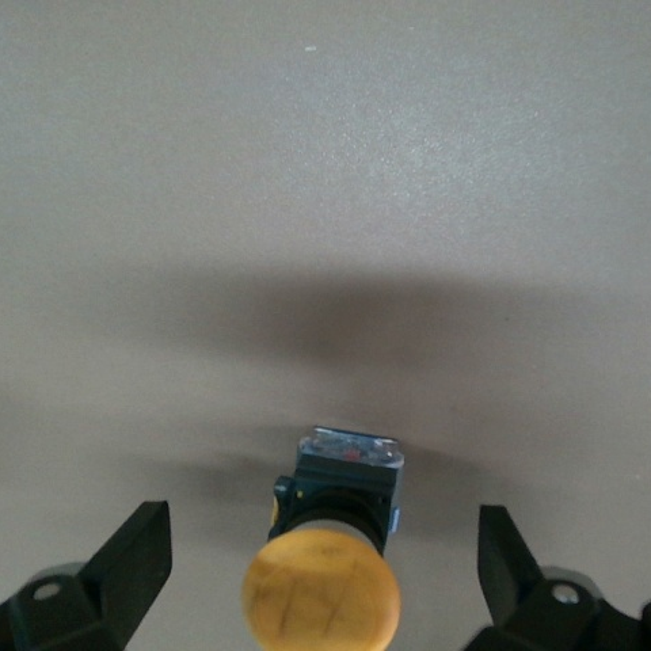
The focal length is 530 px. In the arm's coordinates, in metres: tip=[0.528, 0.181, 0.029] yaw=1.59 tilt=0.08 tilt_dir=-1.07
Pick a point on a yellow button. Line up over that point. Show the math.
Yellow button: pixel (320, 590)
Spot straight below the gripper: (329, 518)
Offset right in the image ≈ 0.003 m
Offset up in the image ≈ 0.006 m (measured parallel to the ground, though from here the point appears below the landing spot)
Image right, in the arm's axes = (cos(yaw), sin(yaw)) = (cos(1.59), sin(1.59)) = (-0.019, 1.000)
Image up, in the arm's axes = (-sin(yaw), cos(yaw)) = (-1.000, -0.019)
Move = offset right × image right + offset up × image up = 0.003 × (-0.019, 1.000) + 0.006 × (-1.000, -0.019) = (-0.006, 0.003) m
Goal = tip + move = (0.528, 0.181) + (-0.006, 0.003) = (0.522, 0.184) m
Distance to move = √((-0.006)² + 0.003²) = 0.007 m
Lined up already (within 0.02 m)? 0.007 < 0.02, so yes
